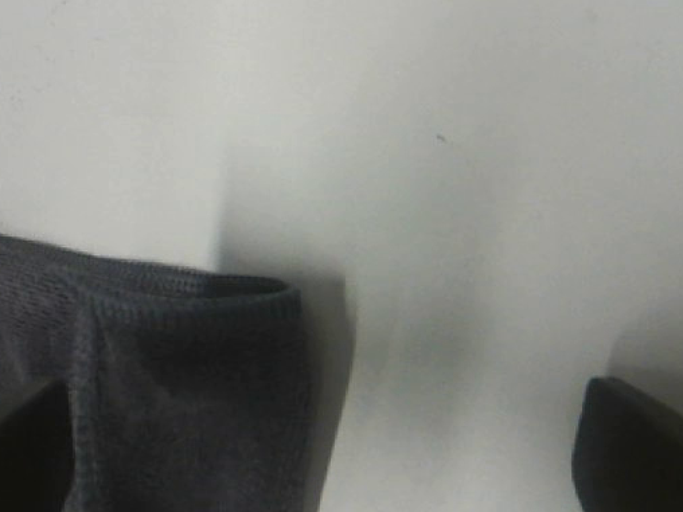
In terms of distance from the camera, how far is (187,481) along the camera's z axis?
0.525 feet

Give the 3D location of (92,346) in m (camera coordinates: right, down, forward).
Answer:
(-0.056, 0.020, 0.150)

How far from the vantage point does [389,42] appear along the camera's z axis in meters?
0.147

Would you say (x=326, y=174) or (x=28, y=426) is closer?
(x=28, y=426)

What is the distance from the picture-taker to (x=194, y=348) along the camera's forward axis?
14.3 centimetres

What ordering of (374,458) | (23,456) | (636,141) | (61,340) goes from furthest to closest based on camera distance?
1. (61,340)
2. (374,458)
3. (636,141)
4. (23,456)

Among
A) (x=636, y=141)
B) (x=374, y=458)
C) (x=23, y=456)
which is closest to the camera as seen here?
(x=23, y=456)

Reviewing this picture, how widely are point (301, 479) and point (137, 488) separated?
0.130 feet

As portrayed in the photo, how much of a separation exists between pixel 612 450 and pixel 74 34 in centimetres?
17.0

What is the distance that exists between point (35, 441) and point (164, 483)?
6.2cm

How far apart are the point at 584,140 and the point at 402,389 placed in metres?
0.064

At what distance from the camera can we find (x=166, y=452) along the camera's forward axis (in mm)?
158

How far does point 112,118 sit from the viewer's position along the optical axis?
184 millimetres

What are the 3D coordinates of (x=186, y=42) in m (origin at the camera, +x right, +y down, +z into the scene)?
(-0.040, -0.055, 0.171)

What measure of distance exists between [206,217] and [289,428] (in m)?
0.057

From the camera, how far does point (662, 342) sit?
127 mm

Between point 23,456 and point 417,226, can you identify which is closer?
point 23,456

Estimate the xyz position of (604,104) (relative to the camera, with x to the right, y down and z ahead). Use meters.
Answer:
(0.050, -0.029, 0.129)

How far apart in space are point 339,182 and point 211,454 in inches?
2.76

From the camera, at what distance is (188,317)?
14.0 cm

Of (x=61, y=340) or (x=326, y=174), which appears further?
(x=61, y=340)

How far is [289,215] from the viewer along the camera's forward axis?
160 millimetres

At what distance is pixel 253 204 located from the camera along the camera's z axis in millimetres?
165
